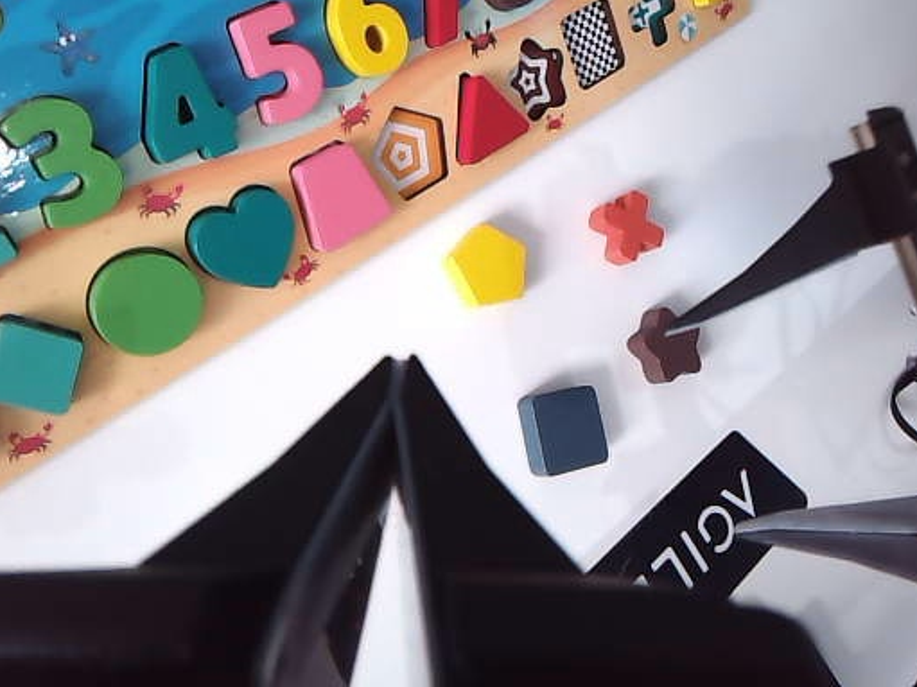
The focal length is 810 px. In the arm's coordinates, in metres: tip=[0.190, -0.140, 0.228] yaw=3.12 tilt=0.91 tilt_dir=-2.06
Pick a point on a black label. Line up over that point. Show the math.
Black label: at (681, 547)
Going straight down, the gripper lands at: (208, 458)
Error right in the image ≈ 0.246 m
Error up in the image ≈ -0.035 m
Image right, in the arm's axes = (cos(yaw), sin(yaw)) = (cos(3.12), sin(3.12)) = (-1.000, 0.022)
Image up, in the arm's axes = (-sin(yaw), cos(yaw)) = (-0.022, -1.000)
Move = error right · image right + error up · image up = 0.246 · (-1.000, 0.022) + (-0.035) · (-0.022, -1.000) = (-0.245, 0.040) m
Goal = tip + move = (0.190, -0.140) + (-0.245, 0.040) = (-0.055, -0.100) m
Length of the move = √((-0.245)² + 0.040²) = 0.248 m
Lined up before moving (within 0.02 m)? 0.248 ≥ 0.02, so no
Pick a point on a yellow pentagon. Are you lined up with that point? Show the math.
Yellow pentagon: at (485, 264)
Going straight down, the gripper lands at: (208, 458)
Error right in the image ≈ 0.102 m
Error up in the image ≈ 0.078 m
Image right, in the arm's axes = (cos(yaw), sin(yaw)) = (cos(3.12), sin(3.12)) = (-1.000, 0.022)
Image up, in the arm's axes = (-sin(yaw), cos(yaw)) = (-0.022, -1.000)
Move = error right · image right + error up · image up = 0.102 · (-1.000, 0.022) + 0.078 · (-0.022, -1.000) = (-0.104, -0.076) m
Goal = tip + move = (0.190, -0.140) + (-0.104, -0.076) = (0.086, -0.216) m
Length of the move = √((-0.104)² + (-0.076)²) = 0.129 m
Lined up (within 0.02 m)? 0.129 ≥ 0.02, so no
